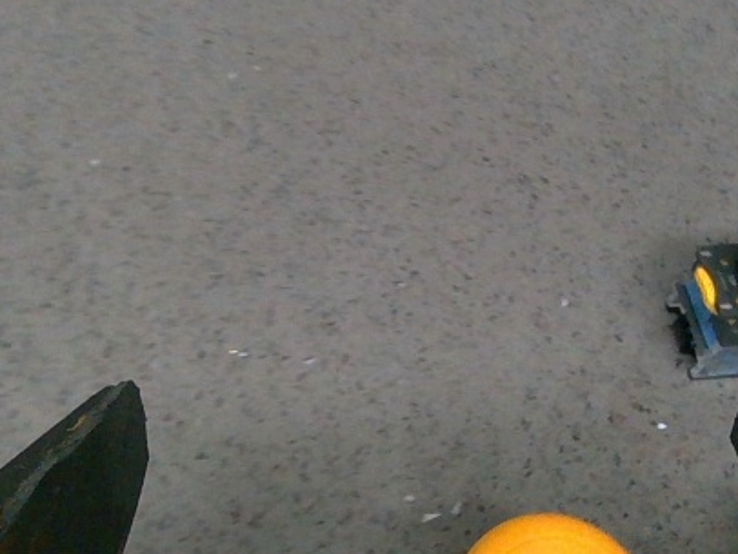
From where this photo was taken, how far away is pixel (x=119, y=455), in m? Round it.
0.09 metres

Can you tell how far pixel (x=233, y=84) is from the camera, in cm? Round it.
31 centimetres

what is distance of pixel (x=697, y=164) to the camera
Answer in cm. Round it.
29 centimetres

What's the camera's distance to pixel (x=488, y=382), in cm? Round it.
24 centimetres

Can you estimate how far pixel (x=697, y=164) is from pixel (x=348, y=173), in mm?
139 millimetres

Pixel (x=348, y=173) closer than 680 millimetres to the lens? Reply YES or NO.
YES

